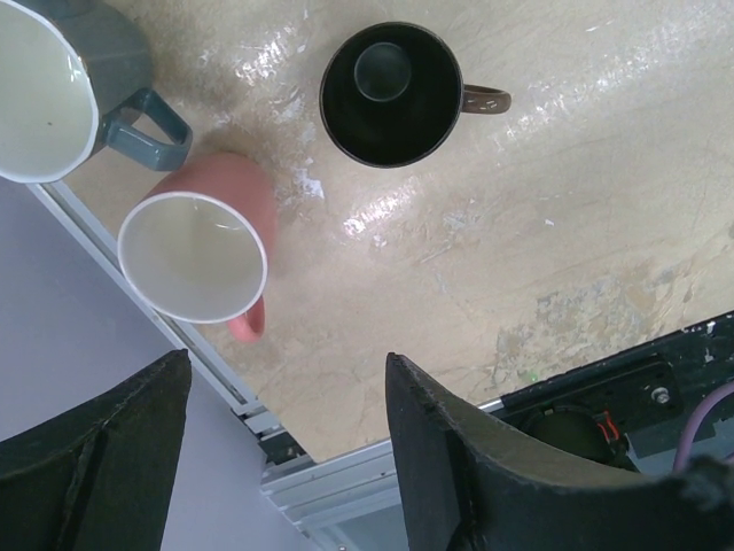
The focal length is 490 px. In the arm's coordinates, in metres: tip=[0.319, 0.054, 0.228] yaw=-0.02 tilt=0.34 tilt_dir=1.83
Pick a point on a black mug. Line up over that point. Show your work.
Black mug: pixel (396, 94)
Going straight down, the gripper lands at: (331, 159)
Error right in the image: about 0.040 m
Error up in the image: about 0.046 m
Image right, in the arm's axes = (cos(yaw), sin(yaw)) = (cos(-0.02), sin(-0.02)) = (1.000, -0.020)
Image up, in the arm's axes = (-sin(yaw), cos(yaw)) = (0.020, 1.000)
Move = error right * image right + error up * image up = 0.040 * (1.000, -0.020) + 0.046 * (0.020, 1.000) = (0.041, 0.045) m
Goal = tip + move = (0.319, 0.054) + (0.041, 0.045) = (0.360, 0.099) m
Distance to move = sqrt(0.041^2 + 0.045^2) = 0.061 m
Lined up before the move (within 0.02 m)? 0.061 >= 0.02, so no
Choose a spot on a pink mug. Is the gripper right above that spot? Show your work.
Pink mug: pixel (196, 238)
Going straight down, the gripper lands at: (331, 159)
Error right in the image: about -0.090 m
Error up in the image: about -0.048 m
Image right, in the arm's axes = (cos(yaw), sin(yaw)) = (cos(-0.02), sin(-0.02)) = (1.000, -0.020)
Image up, in the arm's axes = (-sin(yaw), cos(yaw)) = (0.020, 1.000)
Move = error right * image right + error up * image up = -0.090 * (1.000, -0.020) + (-0.048) * (0.020, 1.000) = (-0.091, -0.046) m
Goal = tip + move = (0.319, 0.054) + (-0.091, -0.046) = (0.228, 0.008) m
Distance to move = sqrt((-0.091)^2 + (-0.046)^2) = 0.102 m
Lined up (within 0.02 m)? 0.102 >= 0.02, so no
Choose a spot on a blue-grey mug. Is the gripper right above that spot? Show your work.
Blue-grey mug: pixel (31, 69)
Going straight down, the gripper lands at: (331, 159)
Error right in the image: about -0.152 m
Error up in the image: about 0.064 m
Image right, in the arm's axes = (cos(yaw), sin(yaw)) = (cos(-0.02), sin(-0.02)) = (1.000, -0.020)
Image up, in the arm's axes = (-sin(yaw), cos(yaw)) = (0.020, 1.000)
Move = error right * image right + error up * image up = -0.152 * (1.000, -0.020) + 0.064 * (0.020, 1.000) = (-0.151, 0.067) m
Goal = tip + move = (0.319, 0.054) + (-0.151, 0.067) = (0.168, 0.121) m
Distance to move = sqrt((-0.151)^2 + 0.067^2) = 0.165 m
Lined up (within 0.02 m)? 0.165 >= 0.02, so no
